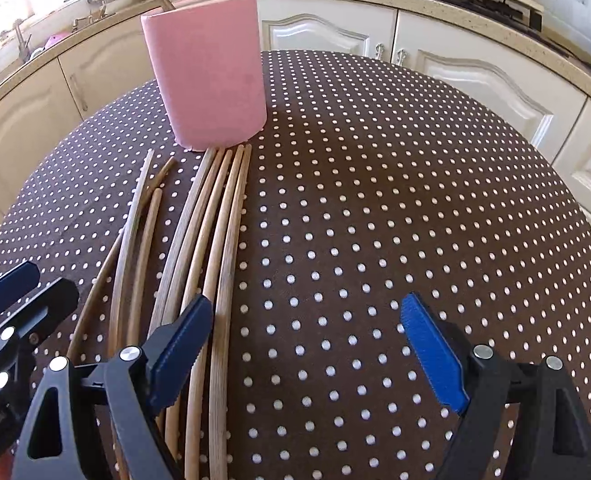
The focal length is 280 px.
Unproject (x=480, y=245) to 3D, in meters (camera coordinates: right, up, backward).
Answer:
(0.112, -0.005, -0.143)

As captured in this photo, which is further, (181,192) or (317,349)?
(181,192)

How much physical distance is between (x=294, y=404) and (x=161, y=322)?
2.88 inches

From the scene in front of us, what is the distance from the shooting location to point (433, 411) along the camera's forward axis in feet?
0.32

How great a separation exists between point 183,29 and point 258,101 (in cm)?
8.3

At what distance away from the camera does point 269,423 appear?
0.10 m

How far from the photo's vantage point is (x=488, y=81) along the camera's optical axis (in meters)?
0.37

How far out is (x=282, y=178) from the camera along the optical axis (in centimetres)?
17.8

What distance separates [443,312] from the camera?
0.12 m

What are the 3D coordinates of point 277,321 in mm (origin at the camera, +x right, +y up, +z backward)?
(-8, -38, -126)

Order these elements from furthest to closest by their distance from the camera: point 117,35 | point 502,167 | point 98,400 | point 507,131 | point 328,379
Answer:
point 117,35, point 507,131, point 502,167, point 328,379, point 98,400

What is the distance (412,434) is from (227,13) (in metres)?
0.24

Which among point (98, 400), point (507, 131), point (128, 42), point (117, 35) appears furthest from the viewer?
point (128, 42)

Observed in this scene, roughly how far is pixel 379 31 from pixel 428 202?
0.48 meters

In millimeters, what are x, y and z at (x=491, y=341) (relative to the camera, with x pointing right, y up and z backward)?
(99, -55, -111)

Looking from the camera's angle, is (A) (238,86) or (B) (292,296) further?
(A) (238,86)

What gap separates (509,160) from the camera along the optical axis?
0.19m

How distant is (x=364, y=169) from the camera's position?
0.18 m

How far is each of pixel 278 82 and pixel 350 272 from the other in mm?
223

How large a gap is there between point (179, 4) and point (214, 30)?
0.07 m

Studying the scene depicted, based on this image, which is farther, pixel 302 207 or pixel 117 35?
pixel 117 35

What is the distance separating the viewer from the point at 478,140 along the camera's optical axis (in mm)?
203

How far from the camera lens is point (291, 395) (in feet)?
0.35
